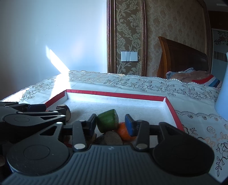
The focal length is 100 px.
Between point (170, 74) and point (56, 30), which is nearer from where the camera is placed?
point (56, 30)

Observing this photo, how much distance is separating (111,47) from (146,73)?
506 mm

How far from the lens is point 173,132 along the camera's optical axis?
0.227 ft

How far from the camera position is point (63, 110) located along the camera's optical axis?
0.194 metres

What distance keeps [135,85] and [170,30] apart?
1.182 meters

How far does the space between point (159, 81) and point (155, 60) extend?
0.729 meters

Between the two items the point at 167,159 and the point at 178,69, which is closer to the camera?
the point at 167,159

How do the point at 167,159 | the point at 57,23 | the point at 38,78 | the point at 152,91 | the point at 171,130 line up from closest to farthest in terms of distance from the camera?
the point at 167,159
the point at 171,130
the point at 152,91
the point at 57,23
the point at 38,78

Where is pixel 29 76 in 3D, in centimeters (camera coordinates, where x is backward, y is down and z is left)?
(-74.4, -11.7, 72.4)

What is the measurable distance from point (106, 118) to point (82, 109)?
169 millimetres

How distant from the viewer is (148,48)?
3.388 feet

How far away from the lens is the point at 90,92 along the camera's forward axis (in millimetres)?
317

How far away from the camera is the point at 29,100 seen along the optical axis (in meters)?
0.320

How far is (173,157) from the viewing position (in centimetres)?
4.2

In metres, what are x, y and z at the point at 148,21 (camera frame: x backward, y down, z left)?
(-0.922, -0.748, -0.406)

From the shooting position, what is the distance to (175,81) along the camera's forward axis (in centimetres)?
49.6

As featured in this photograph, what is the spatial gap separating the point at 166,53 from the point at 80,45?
0.900 metres

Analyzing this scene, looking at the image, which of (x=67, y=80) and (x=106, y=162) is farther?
(x=67, y=80)

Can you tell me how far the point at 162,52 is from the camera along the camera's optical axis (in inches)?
41.14

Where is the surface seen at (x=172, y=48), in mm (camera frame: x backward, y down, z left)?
(-1055, -505, -745)

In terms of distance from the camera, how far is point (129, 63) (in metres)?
0.957

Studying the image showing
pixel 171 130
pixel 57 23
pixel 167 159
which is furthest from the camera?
pixel 57 23

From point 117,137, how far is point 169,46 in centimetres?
127.5
